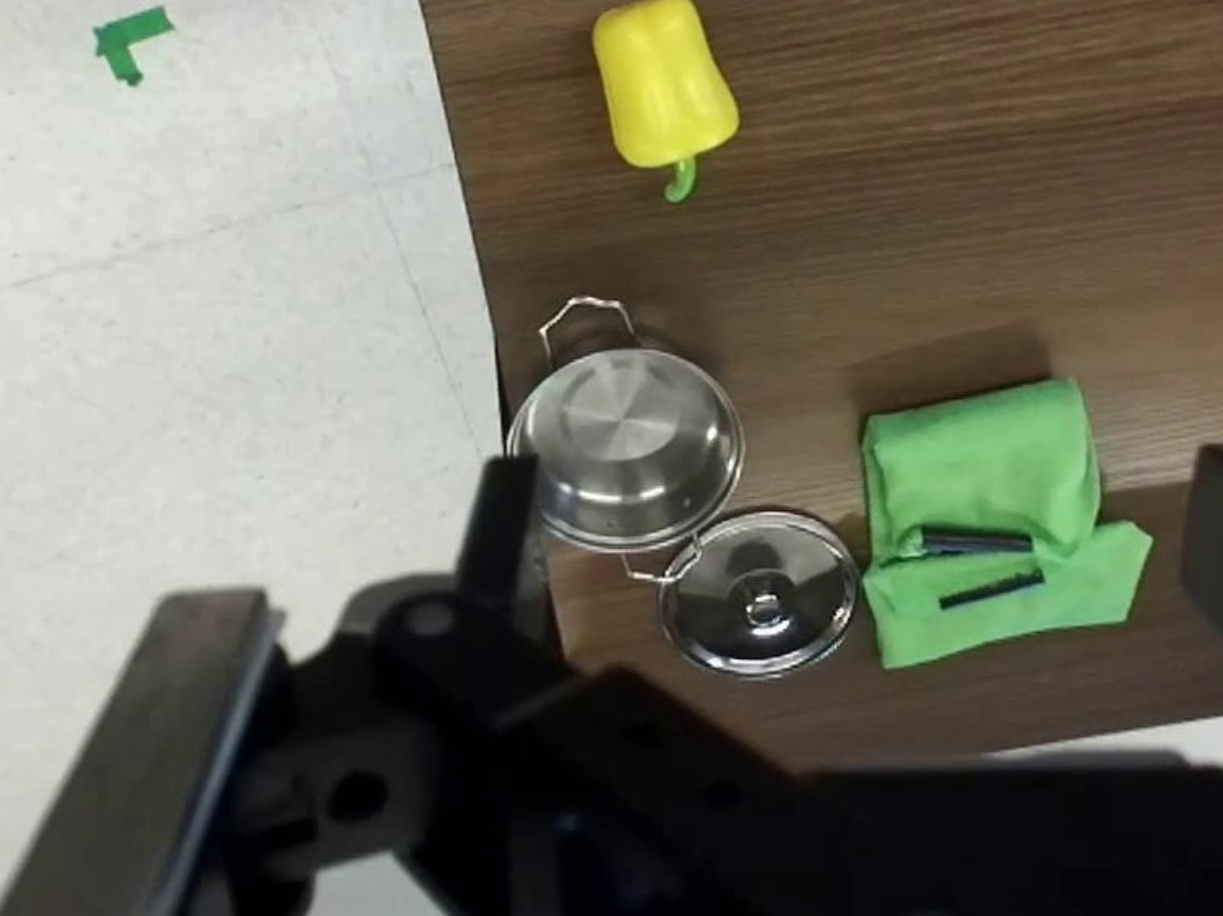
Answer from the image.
grip width for the lid seen at (749, 643) - 3.9 inches
the green cloth seen at (980, 466) breadth - 4.3 inches
estimated 3D distance, the steel pot seen at (626, 442) to the green cloth seen at (980, 466) - 6.3 inches
